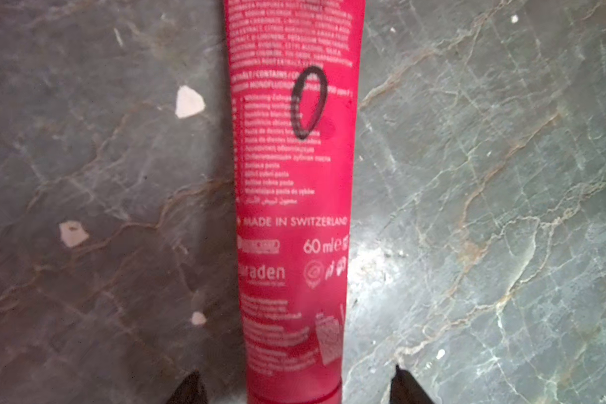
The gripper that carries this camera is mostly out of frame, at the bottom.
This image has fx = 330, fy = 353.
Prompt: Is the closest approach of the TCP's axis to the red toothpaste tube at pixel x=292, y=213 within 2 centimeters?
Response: no

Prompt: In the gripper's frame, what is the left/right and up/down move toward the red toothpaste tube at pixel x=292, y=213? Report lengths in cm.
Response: Left: 0.2 centimeters, then up: 4.4 centimeters.

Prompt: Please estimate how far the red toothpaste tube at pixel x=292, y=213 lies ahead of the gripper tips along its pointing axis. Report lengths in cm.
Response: 1.7 centimeters.

